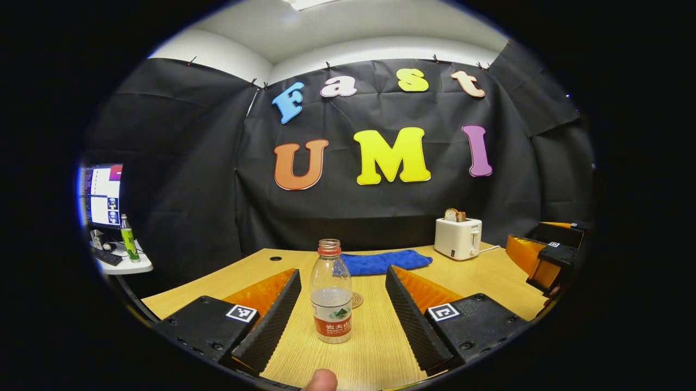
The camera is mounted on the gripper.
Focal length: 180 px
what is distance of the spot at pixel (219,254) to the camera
approx. 0.666 m
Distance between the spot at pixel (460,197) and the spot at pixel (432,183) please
approx. 0.166 m
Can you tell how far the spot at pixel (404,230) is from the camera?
approx. 0.737 m
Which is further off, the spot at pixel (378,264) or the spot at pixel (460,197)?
the spot at pixel (460,197)
